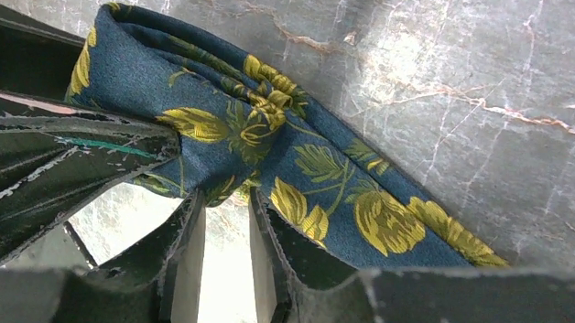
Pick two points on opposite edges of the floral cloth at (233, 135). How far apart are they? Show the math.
Actual size: about 14.7 cm
Endpoints: (77, 64), (502, 259)
Size in the image = sqrt((502 - 77)^2 + (259 - 64)^2) = 468 px
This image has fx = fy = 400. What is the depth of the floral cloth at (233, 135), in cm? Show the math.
Distance from the camera = focal length * actual size / size in the image = 400 * 14.7 / 468 = 12.6 cm
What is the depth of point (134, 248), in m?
0.09
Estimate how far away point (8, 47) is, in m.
0.13
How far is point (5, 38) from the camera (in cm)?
13.1
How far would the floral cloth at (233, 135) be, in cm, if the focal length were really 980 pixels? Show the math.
Distance from the camera = focal length * actual size / size in the image = 980 * 14.7 / 468 = 30.8 cm
